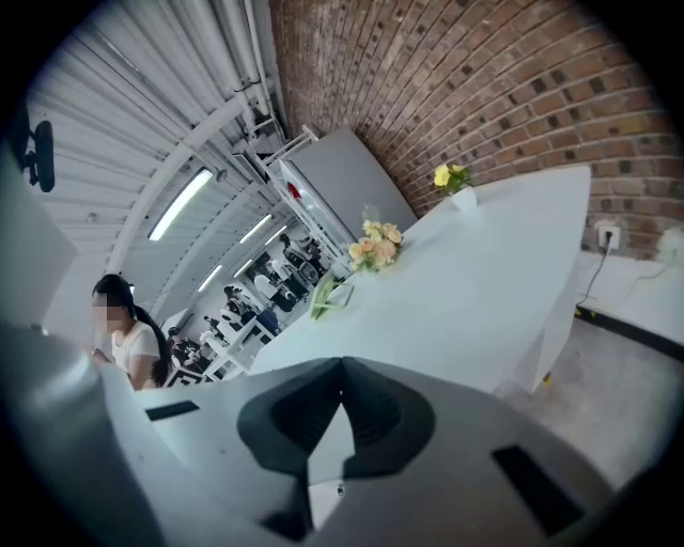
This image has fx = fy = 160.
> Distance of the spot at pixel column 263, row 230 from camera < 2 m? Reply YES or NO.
NO
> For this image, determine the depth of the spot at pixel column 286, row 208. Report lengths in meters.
Looks like 3.99 m.
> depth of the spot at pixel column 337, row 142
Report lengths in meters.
The depth is 0.91 m.
